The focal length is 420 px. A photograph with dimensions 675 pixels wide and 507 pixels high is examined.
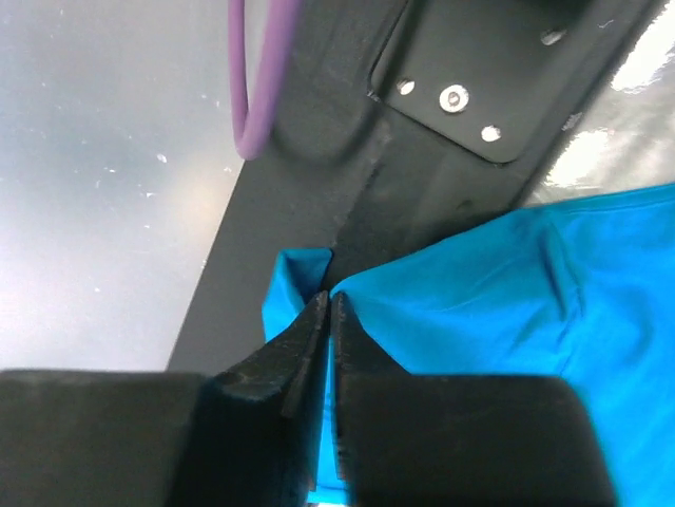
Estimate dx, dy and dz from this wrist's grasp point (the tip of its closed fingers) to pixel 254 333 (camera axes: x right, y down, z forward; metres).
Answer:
(-0.045, 0.027, 0.079)

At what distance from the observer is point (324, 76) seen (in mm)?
183

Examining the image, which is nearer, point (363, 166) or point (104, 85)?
point (363, 166)

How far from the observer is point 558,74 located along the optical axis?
0.159 metres

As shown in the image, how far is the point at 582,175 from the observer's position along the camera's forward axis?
0.173 metres

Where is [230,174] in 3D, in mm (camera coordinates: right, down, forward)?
(-57, -38, 206)

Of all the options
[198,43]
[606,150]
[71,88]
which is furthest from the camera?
[71,88]

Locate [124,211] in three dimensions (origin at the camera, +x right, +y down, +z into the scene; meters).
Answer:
(-0.122, -0.022, 0.228)

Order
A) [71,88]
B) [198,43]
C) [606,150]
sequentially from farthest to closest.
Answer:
[71,88] > [198,43] > [606,150]

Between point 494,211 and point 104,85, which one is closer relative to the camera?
point 494,211

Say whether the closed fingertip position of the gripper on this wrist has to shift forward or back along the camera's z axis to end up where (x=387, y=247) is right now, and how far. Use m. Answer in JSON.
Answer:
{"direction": "forward", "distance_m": 0.048}

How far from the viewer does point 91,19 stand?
7.98 inches

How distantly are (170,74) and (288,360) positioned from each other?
6.84 inches

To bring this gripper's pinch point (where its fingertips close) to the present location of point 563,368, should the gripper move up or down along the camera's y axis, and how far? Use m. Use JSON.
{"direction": "down", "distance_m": 0.031}

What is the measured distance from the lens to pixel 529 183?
0.177 meters

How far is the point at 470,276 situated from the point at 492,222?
0.025 m

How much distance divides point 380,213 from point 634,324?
4.54 inches

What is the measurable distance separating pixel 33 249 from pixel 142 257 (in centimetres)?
8.0

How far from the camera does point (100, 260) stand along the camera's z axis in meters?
0.242

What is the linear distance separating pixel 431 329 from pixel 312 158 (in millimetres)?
94

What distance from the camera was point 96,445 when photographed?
0.031 m

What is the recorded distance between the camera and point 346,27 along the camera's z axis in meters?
0.176

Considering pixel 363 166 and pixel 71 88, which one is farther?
pixel 71 88

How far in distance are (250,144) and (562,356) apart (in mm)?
170

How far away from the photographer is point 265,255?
213 mm

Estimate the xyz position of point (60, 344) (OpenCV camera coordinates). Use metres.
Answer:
(-0.189, 0.062, 0.273)

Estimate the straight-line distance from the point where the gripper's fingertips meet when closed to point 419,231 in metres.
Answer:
0.064
